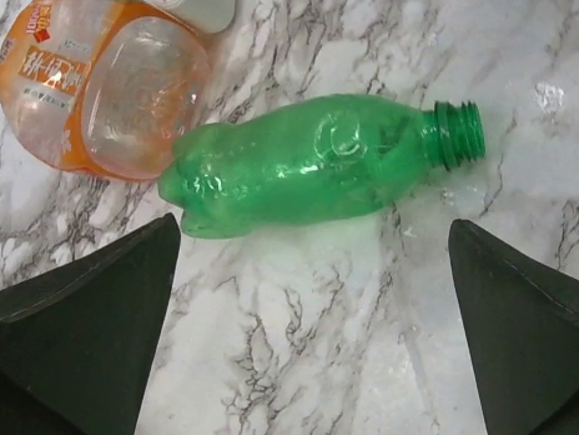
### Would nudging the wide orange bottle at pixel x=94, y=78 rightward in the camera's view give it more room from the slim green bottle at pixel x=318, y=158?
no

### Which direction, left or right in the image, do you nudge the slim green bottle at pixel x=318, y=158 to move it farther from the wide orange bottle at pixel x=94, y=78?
right

